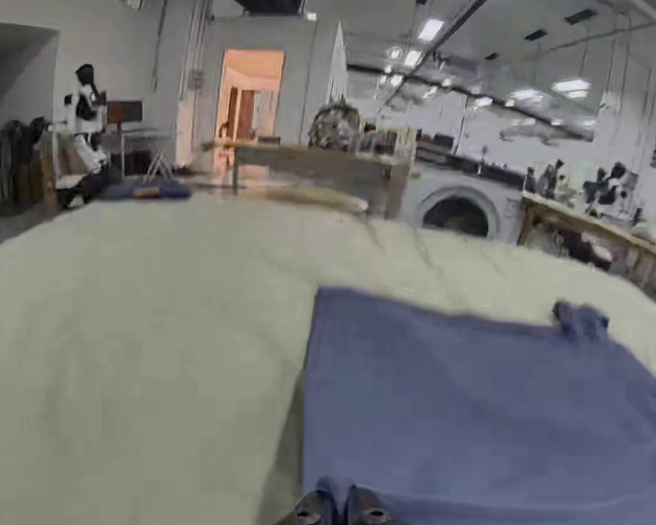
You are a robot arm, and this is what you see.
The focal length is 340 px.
farther from camera: the spot at pixel (607, 326) than the spot at pixel (297, 333)?
[A] No
[B] Yes

B

How distant is the spot at pixel (307, 213) from the spot at pixel (227, 248)?
[A] 840 mm
[B] 1738 mm
[C] 197 mm
[D] 406 mm

D

How far is the spot at pixel (219, 388) away from the spot at pixel (259, 285)?
[A] 116 mm
[B] 61 mm
[C] 222 mm

C

Check whether the distance from the camera to the spot at pixel (519, 249) exceeds 2000 mm.
[A] No
[B] Yes

A

Compute the depth of the spot at pixel (307, 213) in camera coordinates.
[A] 664 mm
[B] 1003 mm

B

